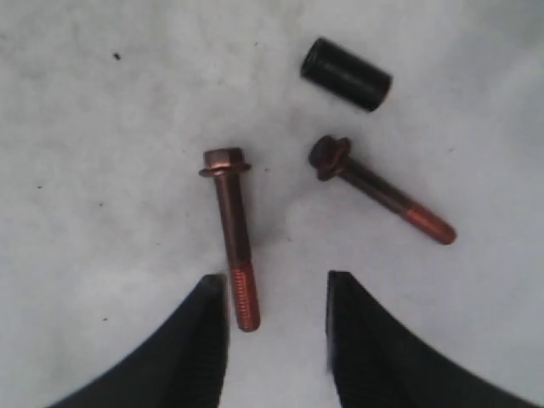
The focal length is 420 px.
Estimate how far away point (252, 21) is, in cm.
15.9
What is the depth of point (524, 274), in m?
0.188
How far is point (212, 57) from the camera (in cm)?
15.7
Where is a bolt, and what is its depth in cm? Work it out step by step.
Pixel: (225, 165)
Edge pixels: (223, 148), (233, 296)
Apparent span = sqrt((233 - 223)^2 + (296 - 148)^2) = 148 px
Real span ≈ 5.6 cm
Distance from the camera = focal length * real span / apparent span = 420 * 5.6 / 148 = 15.9 cm
